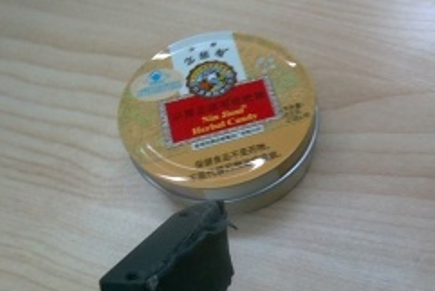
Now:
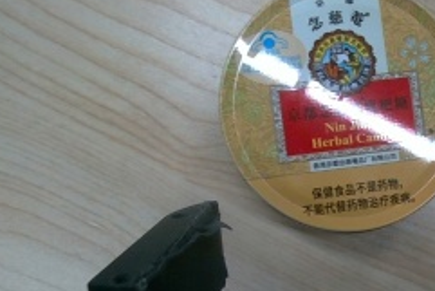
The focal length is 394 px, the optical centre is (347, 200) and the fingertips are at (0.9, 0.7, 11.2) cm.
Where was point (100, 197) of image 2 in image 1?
[23, 233]
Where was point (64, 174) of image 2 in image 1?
out of view
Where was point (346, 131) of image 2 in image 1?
[218, 119]
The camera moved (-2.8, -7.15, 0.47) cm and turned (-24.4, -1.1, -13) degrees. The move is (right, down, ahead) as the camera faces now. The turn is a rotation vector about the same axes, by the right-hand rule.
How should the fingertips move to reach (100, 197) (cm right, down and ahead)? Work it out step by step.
In image 1: (23, 233)
Lens distortion: small
With the camera's turn undone = (23, 233) rotated by (24.4, 1.1, 13) degrees = (25, -21)
Shift in y = -21 - 197 = -218 px
Pixels from centre = -21 - 200 = -221 px
Depth = (focal length * move down - pixels from centre * move ahead) / shift = (394 * (-7.15) - (-221) * 0.47) / (-218) = (-2817.1 - (-103.87)) / (-218) = -2713.23 / (-218) = 12.4 cm
Right of the camera = (x - centre x) * depth / focal length = (100 - 347) * 12.4 / 394 = -7.8 cm
Down from the camera = (y - centre y) * depth / focal length = (197 - 200) * 12.4 / 394 = -0.1 cm
From the fingertips = (right, down, depth) - fingertips = (-7.8, -0.1, 12.4) - (0.9, 0.7, 11.2) = (-8.7, -0.8, 1.2) cm
Between the fingers? no
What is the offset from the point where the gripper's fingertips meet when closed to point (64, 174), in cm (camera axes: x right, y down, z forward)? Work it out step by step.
In image 1: out of view, so can't triangulate
Depth by eye: about 12.3 cm
Right of the camera: about -9.0 cm
Down from the camera: about -0.8 cm
From the fingertips = (right, down, depth) - fingertips = (-9.0, -0.8, 12.3) - (0.9, 0.7, 11.2) = (-9.9, -1.5, 1.1) cm
Between the fingers? no
